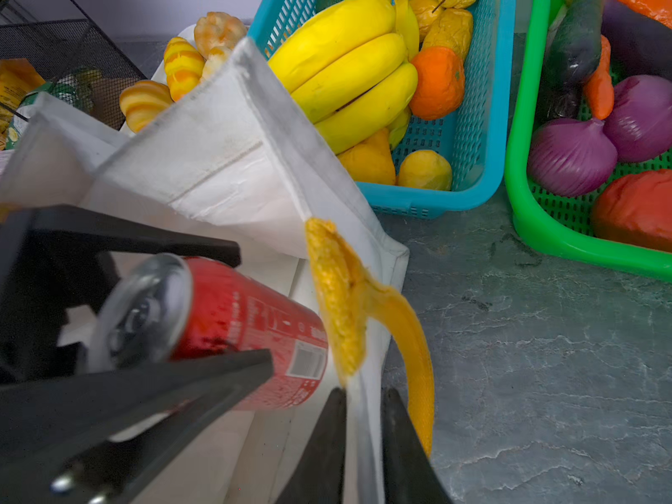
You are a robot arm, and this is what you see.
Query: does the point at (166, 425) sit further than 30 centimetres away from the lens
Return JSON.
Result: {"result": false}
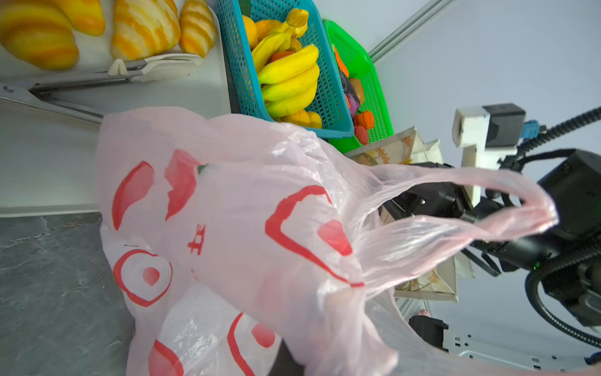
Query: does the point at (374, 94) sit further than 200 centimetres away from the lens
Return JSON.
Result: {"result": false}
